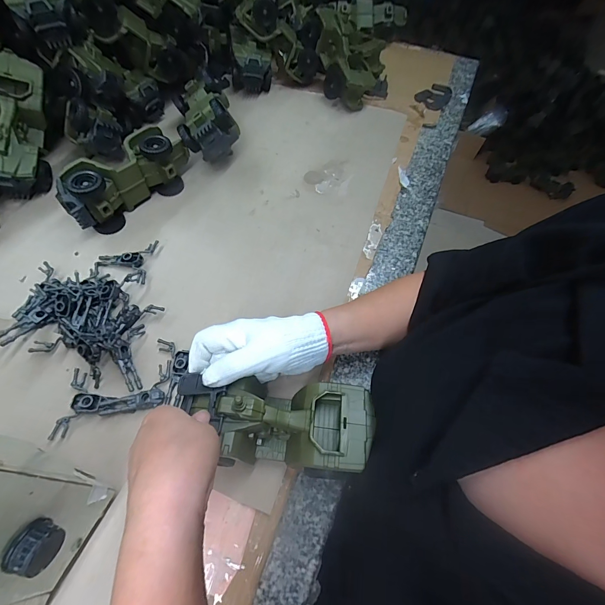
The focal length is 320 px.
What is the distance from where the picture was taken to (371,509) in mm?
226

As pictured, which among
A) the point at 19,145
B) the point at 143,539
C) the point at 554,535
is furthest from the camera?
the point at 19,145

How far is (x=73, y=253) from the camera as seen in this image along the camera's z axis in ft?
1.511

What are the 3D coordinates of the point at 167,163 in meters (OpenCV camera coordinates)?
(-0.210, -0.216, 0.503)

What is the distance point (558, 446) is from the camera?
0.153 meters

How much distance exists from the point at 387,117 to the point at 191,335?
0.587 m

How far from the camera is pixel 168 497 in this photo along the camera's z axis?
174 mm

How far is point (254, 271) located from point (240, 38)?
0.588 m

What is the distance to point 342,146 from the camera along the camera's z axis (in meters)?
0.610

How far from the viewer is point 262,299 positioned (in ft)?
1.439

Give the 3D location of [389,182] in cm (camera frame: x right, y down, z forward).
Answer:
(15.3, -21.1, 57.0)

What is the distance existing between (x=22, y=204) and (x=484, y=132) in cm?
193.1

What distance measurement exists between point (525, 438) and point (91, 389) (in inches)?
15.84

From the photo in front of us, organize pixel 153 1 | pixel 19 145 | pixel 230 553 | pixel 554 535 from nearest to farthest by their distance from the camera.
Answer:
pixel 554 535
pixel 230 553
pixel 19 145
pixel 153 1

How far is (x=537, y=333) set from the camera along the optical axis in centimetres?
18.9

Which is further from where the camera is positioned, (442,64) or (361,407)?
(442,64)

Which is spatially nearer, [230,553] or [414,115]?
[230,553]

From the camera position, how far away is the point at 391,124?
0.658 metres

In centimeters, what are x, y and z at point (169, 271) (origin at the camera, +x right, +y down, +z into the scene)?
(-18.5, -4.3, 45.1)

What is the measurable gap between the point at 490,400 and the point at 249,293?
1.060 ft

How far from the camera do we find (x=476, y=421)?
177 millimetres

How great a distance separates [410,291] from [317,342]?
0.137 m
